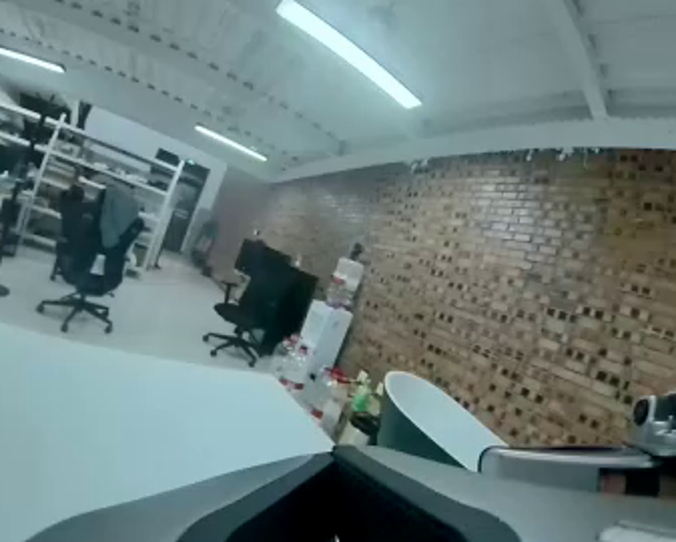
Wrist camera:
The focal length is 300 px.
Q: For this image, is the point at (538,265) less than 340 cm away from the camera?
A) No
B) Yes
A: B)
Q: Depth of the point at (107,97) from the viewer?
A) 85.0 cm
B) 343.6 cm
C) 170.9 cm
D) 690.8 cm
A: B)
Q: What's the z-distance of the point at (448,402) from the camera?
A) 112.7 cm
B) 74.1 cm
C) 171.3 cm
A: C)
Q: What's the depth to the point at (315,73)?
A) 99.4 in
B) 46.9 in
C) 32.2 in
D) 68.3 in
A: A)
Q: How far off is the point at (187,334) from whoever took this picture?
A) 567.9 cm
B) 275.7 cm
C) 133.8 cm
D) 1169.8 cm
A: B)
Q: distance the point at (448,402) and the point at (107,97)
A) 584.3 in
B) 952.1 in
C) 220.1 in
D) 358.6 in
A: C)
